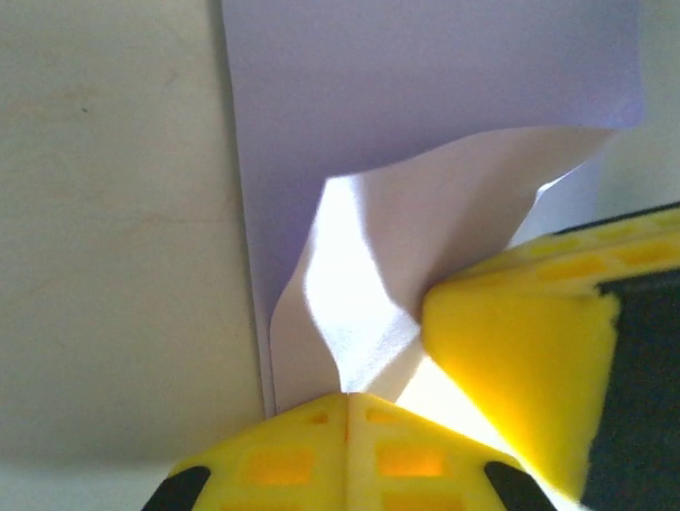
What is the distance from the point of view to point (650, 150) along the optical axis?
127 mm

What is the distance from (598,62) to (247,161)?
8.8cm

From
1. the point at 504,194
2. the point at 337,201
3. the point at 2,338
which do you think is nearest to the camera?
the point at 2,338

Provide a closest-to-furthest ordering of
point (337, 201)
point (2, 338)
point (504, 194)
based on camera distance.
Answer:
point (2, 338) → point (337, 201) → point (504, 194)

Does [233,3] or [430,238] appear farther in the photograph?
[430,238]

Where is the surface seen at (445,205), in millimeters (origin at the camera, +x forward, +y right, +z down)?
(91, 22, -10)

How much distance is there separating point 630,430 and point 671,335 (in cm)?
1.6

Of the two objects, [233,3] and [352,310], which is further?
[352,310]

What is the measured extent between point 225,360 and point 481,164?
6.4 cm

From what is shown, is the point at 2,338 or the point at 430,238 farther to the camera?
the point at 430,238

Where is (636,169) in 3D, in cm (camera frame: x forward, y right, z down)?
(12.6, 8.6, -2.5)

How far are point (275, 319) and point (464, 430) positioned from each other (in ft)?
0.239

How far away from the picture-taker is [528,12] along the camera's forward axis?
0.282 feet

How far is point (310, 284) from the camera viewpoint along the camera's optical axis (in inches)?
3.12

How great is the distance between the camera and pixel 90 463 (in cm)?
6.8

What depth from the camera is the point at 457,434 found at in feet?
0.238

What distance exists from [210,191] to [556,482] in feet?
0.235

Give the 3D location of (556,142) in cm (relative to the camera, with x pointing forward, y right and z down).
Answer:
(10.3, 5.1, -2.6)

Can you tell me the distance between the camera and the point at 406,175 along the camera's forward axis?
8.3 cm

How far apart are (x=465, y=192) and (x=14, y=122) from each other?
0.252 ft

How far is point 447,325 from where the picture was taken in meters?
0.089

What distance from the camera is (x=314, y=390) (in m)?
0.088

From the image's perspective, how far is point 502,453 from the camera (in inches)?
2.63
